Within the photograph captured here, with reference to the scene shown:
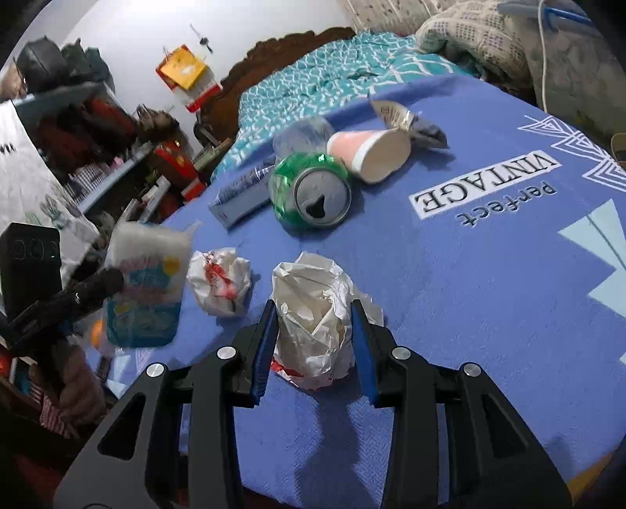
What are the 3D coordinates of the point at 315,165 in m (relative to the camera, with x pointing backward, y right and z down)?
(-0.215, 0.002, -0.079)

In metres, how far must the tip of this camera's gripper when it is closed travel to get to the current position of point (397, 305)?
0.056

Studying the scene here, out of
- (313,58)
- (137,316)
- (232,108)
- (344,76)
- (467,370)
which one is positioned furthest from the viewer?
(232,108)

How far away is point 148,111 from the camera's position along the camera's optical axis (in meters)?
1.578

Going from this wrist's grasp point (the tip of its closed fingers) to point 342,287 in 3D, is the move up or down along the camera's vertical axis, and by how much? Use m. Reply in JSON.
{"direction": "up", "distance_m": 0.020}

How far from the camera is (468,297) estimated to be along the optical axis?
122mm

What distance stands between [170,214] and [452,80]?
2.033 metres

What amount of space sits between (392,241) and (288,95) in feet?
5.171

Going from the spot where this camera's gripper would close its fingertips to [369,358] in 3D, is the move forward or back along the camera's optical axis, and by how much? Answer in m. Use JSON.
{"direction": "back", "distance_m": 0.054}

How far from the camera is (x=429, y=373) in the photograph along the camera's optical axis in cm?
6.3

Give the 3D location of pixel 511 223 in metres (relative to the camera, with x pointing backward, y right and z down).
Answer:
(-0.131, 0.146, -0.020)

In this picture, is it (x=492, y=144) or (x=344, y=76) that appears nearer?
(x=492, y=144)

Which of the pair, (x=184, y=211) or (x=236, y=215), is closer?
(x=236, y=215)

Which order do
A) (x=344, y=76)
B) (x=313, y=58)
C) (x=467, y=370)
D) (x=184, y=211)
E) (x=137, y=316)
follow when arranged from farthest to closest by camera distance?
(x=313, y=58), (x=344, y=76), (x=184, y=211), (x=137, y=316), (x=467, y=370)

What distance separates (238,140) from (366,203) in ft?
2.959

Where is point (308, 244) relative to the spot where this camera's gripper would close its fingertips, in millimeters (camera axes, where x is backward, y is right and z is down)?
(-103, -5, -43)

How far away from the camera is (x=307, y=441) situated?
110 mm

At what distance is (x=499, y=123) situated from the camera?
0.697 ft

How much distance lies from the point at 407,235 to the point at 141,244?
7.52 inches

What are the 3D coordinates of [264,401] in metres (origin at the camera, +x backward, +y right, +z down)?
(-0.141, -0.033, 0.104)

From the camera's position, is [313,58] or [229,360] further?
[313,58]

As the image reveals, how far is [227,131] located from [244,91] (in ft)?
1.360

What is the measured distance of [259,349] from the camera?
0.261 feet

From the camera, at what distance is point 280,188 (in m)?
0.224

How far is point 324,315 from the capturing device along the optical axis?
109mm

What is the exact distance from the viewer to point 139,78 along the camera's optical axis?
1412 millimetres

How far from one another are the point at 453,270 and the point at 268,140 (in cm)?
54.5
